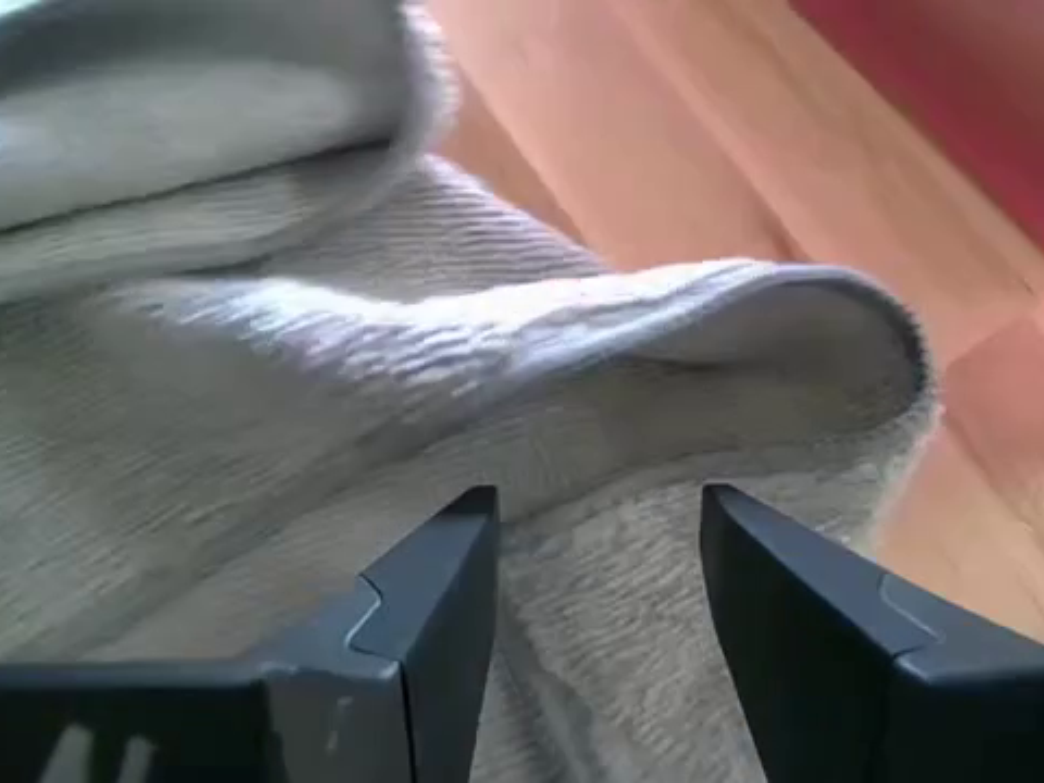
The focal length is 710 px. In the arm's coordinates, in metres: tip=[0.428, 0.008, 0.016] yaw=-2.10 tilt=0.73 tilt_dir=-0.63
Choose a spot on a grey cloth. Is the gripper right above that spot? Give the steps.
Grey cloth: at (212, 333)
Going straight down, the gripper lands at: (586, 531)
Gap right in the picture ~ -0.066 m
Gap up in the picture ~ 0.032 m
Picture right, in the arm's axes = (cos(yaw), sin(yaw)) = (cos(-2.10), sin(-2.10)) = (-0.505, -0.863)
Picture up, in the arm's axes = (-sin(yaw), cos(yaw)) = (0.863, -0.505)
Move = gap right * picture right + gap up * picture up = -0.066 * (-0.505, -0.863) + 0.032 * (0.863, -0.505) = (0.061, 0.041) m
New position = tip + move = (0.428, 0.008) + (0.061, 0.041) = (0.489, 0.049) m
Length of the move = sqrt(0.061**2 + 0.041**2) = 0.073 m
Lined up (within 0.02 m)? 0.073 >= 0.02, so no
